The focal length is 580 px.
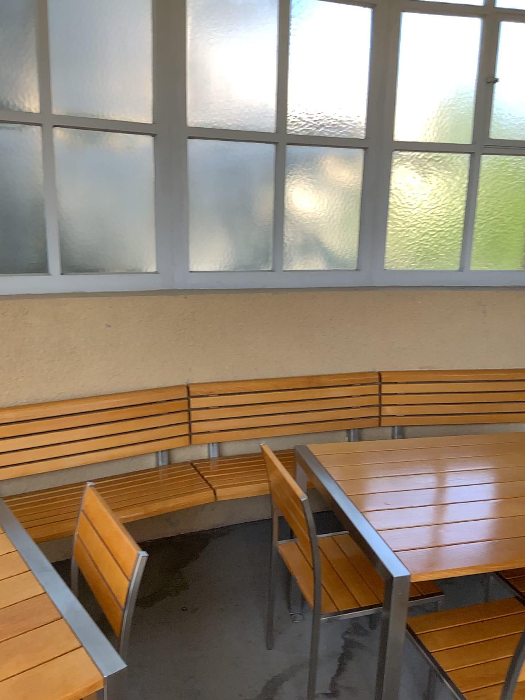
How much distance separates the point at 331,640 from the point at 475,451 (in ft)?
3.14

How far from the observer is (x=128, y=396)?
2758 mm

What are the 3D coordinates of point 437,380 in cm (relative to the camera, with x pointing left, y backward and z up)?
(-99, -328, -21)

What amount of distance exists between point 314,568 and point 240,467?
973 millimetres

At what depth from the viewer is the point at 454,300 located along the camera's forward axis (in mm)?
3258

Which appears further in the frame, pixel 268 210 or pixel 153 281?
pixel 268 210

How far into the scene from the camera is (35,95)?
250 centimetres

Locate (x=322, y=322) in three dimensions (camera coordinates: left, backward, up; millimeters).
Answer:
(-328, -3129, 105)

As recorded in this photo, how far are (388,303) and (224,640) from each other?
185 cm

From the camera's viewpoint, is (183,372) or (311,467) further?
(183,372)

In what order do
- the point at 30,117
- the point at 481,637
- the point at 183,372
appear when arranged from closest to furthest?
the point at 481,637, the point at 30,117, the point at 183,372

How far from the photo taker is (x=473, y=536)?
1715mm

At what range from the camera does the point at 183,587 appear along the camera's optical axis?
8.52 ft

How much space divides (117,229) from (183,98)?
70 centimetres

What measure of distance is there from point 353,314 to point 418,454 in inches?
41.1

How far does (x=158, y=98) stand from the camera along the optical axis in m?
2.76

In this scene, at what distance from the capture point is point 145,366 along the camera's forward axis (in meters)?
2.84

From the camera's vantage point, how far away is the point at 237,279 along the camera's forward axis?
118 inches

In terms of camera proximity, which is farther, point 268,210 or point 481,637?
point 268,210

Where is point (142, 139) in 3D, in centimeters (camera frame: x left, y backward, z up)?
(57, -279, 97)

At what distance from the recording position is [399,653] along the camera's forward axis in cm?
190

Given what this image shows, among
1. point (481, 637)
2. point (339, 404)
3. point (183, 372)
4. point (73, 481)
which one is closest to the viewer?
point (481, 637)

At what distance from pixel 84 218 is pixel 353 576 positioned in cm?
194
